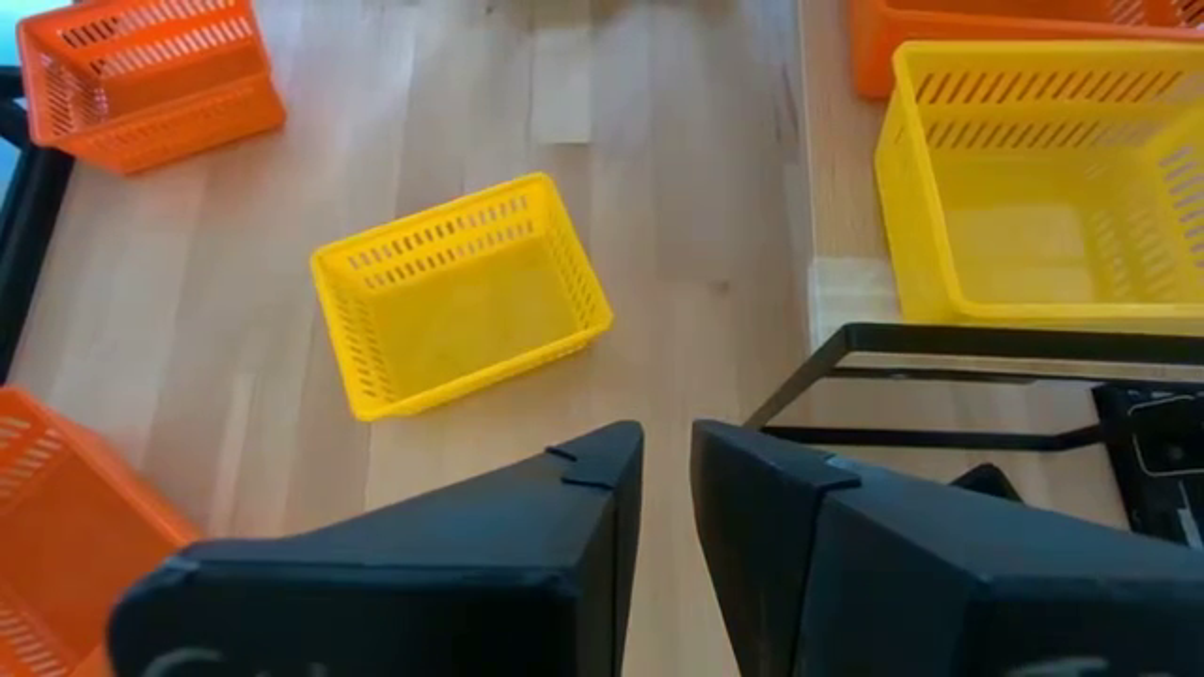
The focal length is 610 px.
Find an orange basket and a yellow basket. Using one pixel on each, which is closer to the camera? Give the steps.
Orange basket: at (147, 68), depth ≈ 47.1 cm
Yellow basket: at (461, 294), depth ≈ 41.5 cm
Compare the depths: 41.5 < 47.1
Closer to the camera: yellow basket
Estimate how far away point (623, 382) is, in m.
0.400
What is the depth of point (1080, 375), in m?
0.230
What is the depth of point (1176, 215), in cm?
27.3
